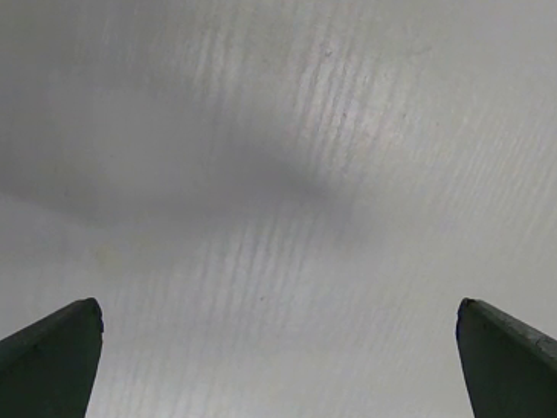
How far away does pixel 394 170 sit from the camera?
0.589 ft

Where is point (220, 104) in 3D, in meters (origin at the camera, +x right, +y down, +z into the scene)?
(-0.016, -0.028, 0.162)

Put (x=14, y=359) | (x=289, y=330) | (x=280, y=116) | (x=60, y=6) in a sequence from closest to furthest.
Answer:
(x=14, y=359) → (x=60, y=6) → (x=280, y=116) → (x=289, y=330)

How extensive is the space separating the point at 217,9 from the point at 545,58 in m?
0.098

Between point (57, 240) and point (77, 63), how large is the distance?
48 millimetres

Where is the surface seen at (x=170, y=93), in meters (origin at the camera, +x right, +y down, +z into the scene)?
(-0.029, -0.030, 0.158)

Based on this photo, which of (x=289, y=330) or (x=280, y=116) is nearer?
(x=280, y=116)

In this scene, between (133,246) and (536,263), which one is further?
(536,263)

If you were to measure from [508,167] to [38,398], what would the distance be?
0.487 feet

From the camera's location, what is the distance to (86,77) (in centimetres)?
15.2

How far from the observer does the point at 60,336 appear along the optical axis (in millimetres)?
121

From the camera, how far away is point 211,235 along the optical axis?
174mm

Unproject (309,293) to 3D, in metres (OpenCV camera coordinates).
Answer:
(0.009, 0.027, 0.187)

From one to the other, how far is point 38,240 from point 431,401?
144 millimetres

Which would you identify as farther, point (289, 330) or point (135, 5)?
point (289, 330)

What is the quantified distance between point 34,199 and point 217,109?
5.4 centimetres

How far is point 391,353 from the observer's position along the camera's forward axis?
201 mm

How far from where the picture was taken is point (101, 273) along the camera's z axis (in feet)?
0.560

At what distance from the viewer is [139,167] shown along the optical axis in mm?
163

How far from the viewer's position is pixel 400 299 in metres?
0.195

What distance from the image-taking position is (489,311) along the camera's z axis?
13.0 centimetres

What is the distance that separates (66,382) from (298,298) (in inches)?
3.21

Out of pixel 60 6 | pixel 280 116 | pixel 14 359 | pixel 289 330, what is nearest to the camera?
pixel 14 359
